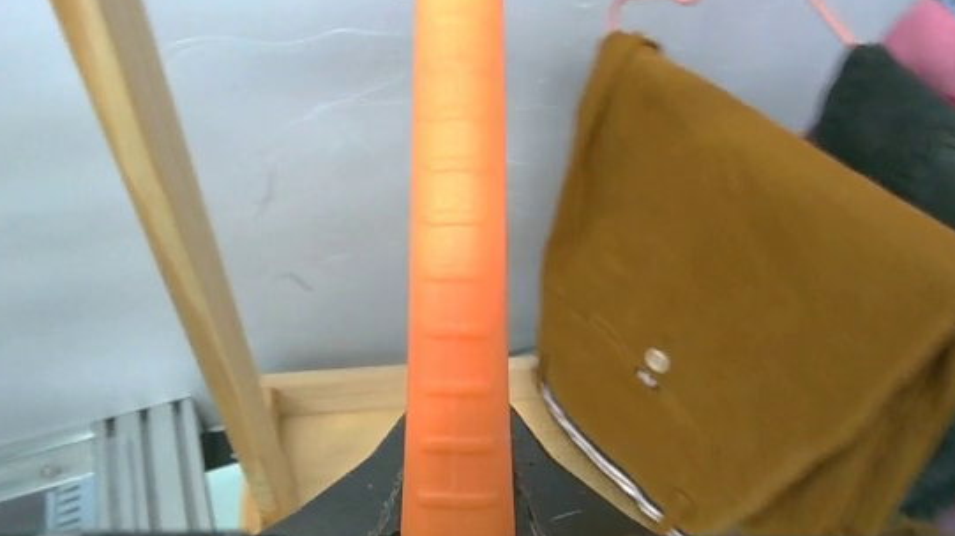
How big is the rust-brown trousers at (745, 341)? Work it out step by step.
True size ~ 27.0 cm
Edges: (555, 224), (929, 455)
Size in the image = sqrt((929 - 555)**2 + (455 - 224)**2) = 440 px
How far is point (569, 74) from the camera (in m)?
0.556
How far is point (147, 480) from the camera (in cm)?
60.0
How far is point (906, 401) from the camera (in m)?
0.345
